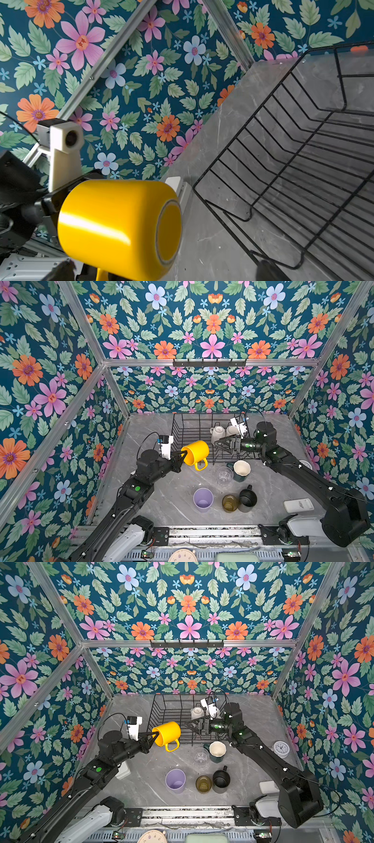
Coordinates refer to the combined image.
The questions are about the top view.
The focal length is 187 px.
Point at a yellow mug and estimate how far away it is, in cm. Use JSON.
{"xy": [114, 224], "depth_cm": 14.3}
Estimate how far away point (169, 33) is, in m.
0.64
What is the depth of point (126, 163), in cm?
75.1
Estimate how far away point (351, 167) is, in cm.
30.6
